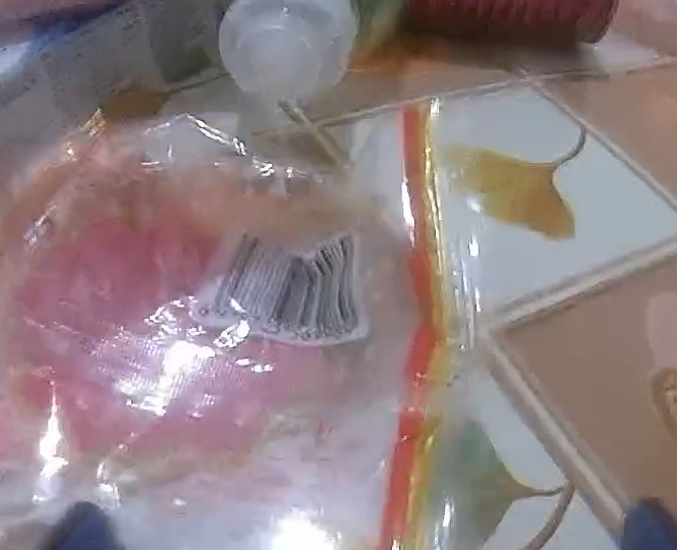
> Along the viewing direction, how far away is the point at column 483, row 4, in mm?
223 mm
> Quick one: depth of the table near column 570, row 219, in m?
0.187 m
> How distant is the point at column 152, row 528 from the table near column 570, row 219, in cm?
14.8 cm
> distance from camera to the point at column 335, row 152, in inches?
8.1 in
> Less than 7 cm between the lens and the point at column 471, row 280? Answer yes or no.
No
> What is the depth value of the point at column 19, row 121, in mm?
192 mm
